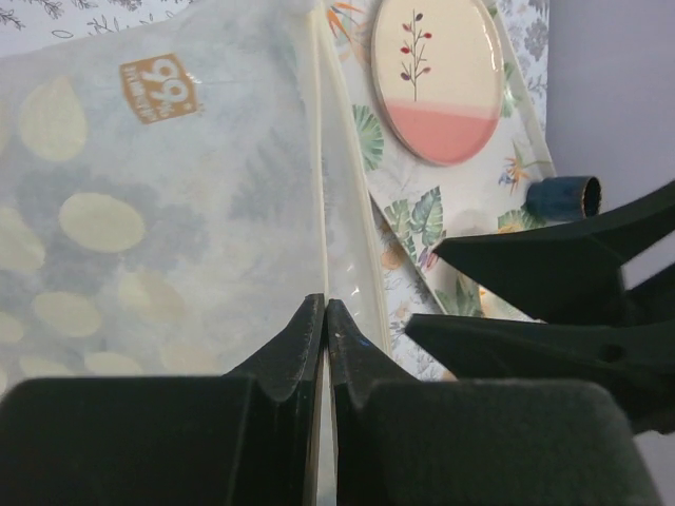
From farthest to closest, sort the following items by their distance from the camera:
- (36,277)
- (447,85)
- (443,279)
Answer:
(443,279) > (447,85) > (36,277)

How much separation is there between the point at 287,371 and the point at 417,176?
16.27 inches

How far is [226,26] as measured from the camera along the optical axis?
330 mm

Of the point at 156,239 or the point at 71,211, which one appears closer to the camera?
the point at 71,211

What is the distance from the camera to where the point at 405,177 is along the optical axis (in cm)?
45.4

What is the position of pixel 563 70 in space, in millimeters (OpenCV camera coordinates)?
(368, -293, 641)

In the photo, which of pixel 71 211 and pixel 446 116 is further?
pixel 446 116

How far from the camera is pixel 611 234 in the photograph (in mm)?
196

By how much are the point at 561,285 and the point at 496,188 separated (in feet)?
1.202

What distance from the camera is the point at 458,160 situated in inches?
19.12

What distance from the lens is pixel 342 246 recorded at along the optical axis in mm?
418

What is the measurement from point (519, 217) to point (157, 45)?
0.509m

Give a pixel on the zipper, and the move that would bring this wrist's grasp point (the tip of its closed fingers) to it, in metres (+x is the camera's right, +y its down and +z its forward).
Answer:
[319,179], offset (-0.008, -0.090, 0.238)

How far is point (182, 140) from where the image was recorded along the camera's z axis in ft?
1.049

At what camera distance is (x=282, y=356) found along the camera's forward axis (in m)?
0.090

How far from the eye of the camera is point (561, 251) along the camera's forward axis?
0.690 feet

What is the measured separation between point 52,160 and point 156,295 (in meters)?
0.117

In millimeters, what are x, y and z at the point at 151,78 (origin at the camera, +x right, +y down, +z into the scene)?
(-131, -131, 302)

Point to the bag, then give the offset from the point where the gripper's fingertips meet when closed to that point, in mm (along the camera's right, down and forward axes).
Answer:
(158, 210), offset (-129, -53, 165)
